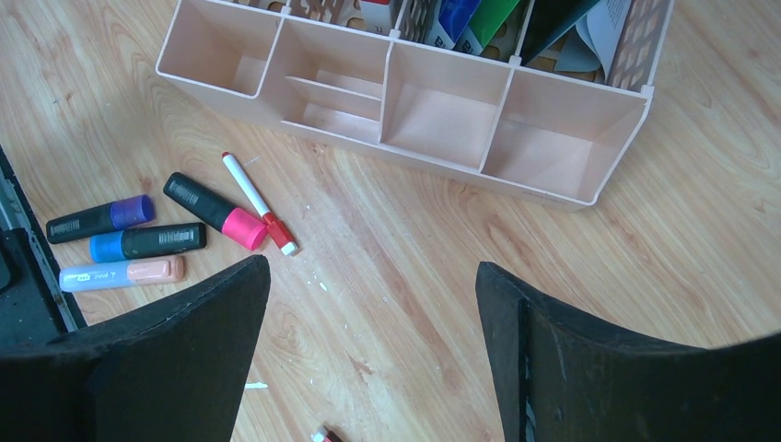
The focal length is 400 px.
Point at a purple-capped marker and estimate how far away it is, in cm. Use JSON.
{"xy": [122, 214], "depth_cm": 35.5}
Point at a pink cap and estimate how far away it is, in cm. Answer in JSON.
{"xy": [245, 229], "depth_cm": 33.6}
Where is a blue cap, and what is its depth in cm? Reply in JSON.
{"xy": [104, 243], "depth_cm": 35.4}
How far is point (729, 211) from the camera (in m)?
0.302
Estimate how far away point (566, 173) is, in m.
0.321
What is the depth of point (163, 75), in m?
0.282
